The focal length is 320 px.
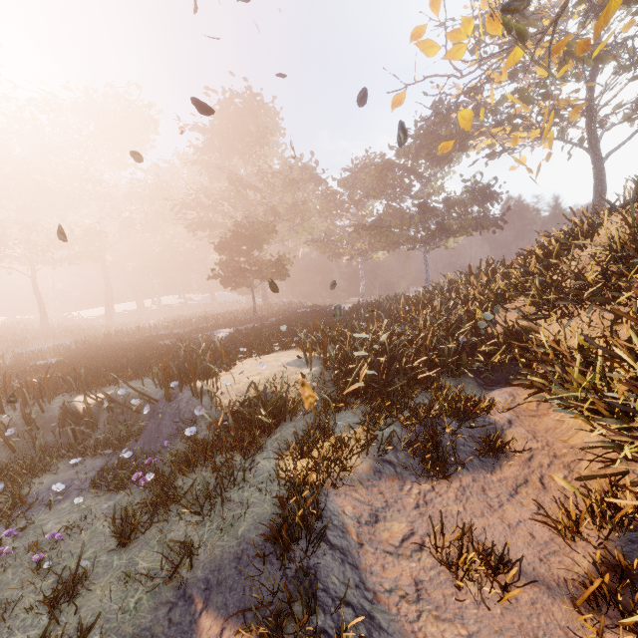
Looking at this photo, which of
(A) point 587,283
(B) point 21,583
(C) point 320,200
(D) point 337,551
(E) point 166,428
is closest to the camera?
(D) point 337,551

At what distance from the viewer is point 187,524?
186 inches

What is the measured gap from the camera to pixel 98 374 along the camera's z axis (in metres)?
12.8

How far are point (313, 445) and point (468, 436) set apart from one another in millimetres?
3127

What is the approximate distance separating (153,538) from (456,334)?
919 centimetres

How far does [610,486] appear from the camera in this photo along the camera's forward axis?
172 inches

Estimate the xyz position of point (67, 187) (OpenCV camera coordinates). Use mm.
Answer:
(-31612, -16463, 40062)

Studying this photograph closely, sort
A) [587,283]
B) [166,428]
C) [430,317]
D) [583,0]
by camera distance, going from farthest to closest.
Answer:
[583,0] → [430,317] → [587,283] → [166,428]

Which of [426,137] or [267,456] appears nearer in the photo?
[267,456]

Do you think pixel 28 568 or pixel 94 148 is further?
pixel 94 148

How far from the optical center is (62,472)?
25.1 feet

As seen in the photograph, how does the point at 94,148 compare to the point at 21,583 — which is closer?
the point at 21,583

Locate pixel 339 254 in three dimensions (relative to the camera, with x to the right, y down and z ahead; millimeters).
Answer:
(3209, -10097, 50094)

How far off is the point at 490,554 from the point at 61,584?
5700 millimetres

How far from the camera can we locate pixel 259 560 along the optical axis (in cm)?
402

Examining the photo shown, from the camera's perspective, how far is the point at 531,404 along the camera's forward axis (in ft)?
24.9

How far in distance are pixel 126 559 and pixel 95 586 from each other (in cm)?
45

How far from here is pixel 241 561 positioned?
411 centimetres

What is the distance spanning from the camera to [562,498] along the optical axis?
16.3 ft

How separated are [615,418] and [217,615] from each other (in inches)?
235

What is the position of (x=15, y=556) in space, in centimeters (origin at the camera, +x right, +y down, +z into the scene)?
(-466, 365, 490)

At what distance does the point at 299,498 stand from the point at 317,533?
74 centimetres

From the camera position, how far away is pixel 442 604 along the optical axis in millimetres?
3627
